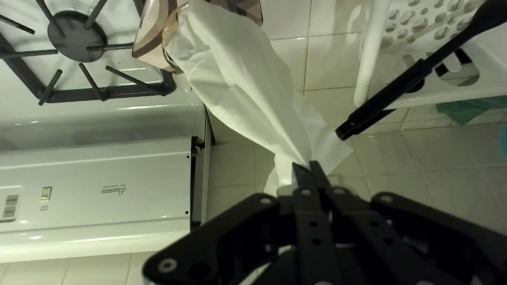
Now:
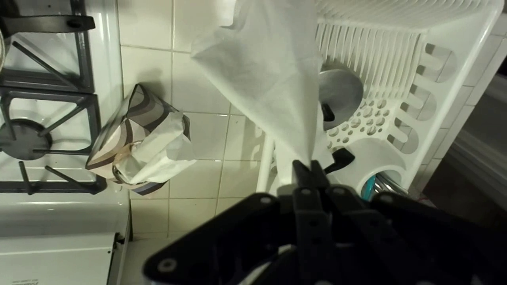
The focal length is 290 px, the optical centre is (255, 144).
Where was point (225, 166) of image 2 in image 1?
[312, 45]
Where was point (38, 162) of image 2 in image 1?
[101, 64]
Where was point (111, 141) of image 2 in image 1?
[150, 11]
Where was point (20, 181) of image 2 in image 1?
[91, 88]
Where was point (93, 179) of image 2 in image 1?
[161, 78]
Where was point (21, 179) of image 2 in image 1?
[90, 84]
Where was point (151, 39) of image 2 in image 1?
out of view
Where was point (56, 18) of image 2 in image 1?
out of view
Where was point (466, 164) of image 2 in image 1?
out of view
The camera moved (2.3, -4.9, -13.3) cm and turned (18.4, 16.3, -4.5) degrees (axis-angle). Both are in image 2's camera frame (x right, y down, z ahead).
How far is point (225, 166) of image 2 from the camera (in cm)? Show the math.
Match in image 1: (312, 45)
Lens distortion: small
With the camera's turn undone = (312, 45) rotated by (-18.4, -16.3, 4.5) degrees = (231, 144)
Disparity in y = 144 - 166 = -22 px
Pixels from centre = 144 - 144 = 0 px
Depth = (focal length · move down - pixels from centre · move ahead) / disparity = (290 · (-4.9) - 0 · (-13.3)) / (-22) = (-1421 - 0) / (-22) = -1421 / (-22) = 64.6 cm
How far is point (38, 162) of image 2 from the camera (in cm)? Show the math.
Match in image 1: (101, 64)
Lens distortion: small
With the camera's turn undone = (101, 64) rotated by (-18.4, -16.3, 4.5) degrees = (-11, 135)
Disparity in x = -11 - 38 = -49 px
Pixels from centre = -11 - 255 = -266 px
Depth = (focal length · move right - pixels from centre · move ahead) / disparity = (290 · 2.3 - (-266) · (-13.3)) / (-49) = (667 - 3537.8) / (-49) = -2870.8 / (-49) = 58.6 cm
